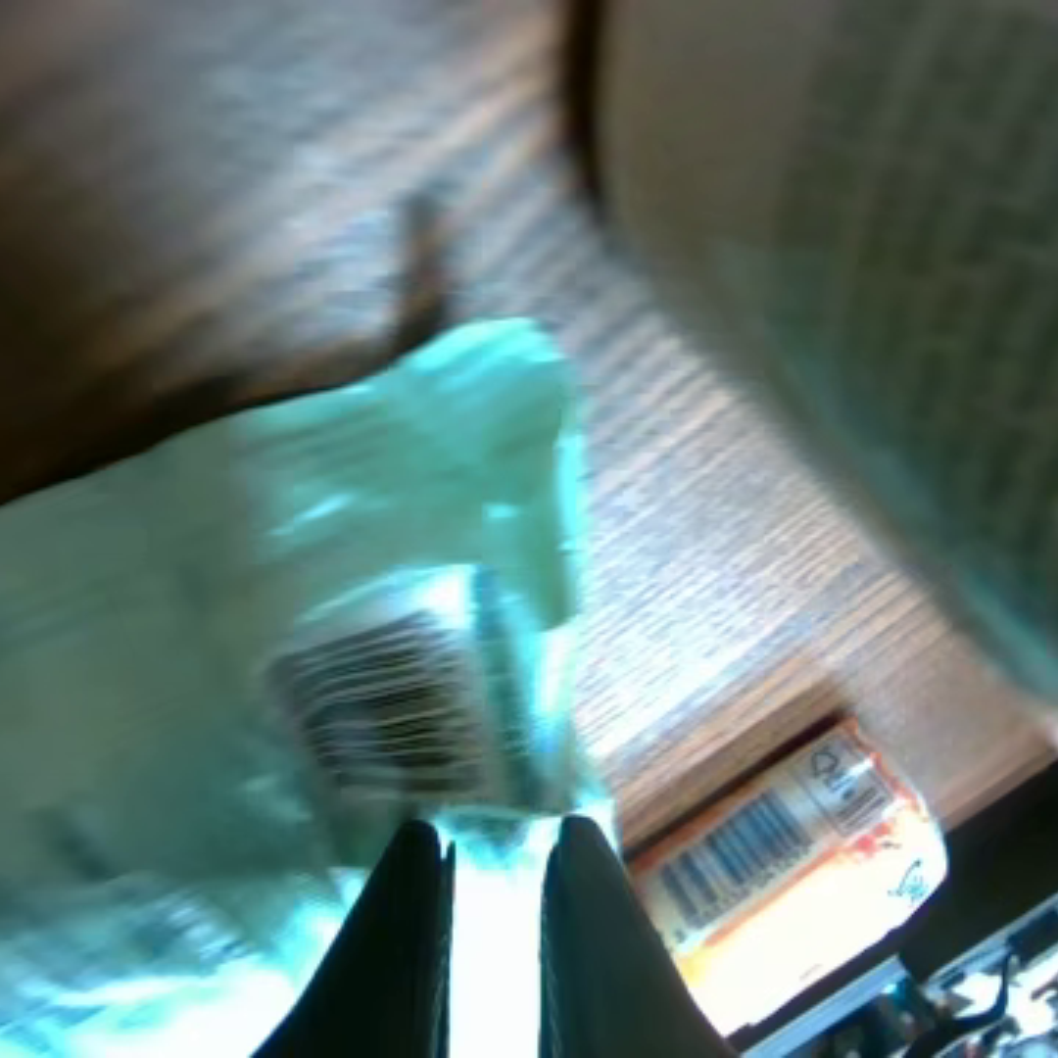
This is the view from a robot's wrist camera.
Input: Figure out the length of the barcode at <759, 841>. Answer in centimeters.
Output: 2.5
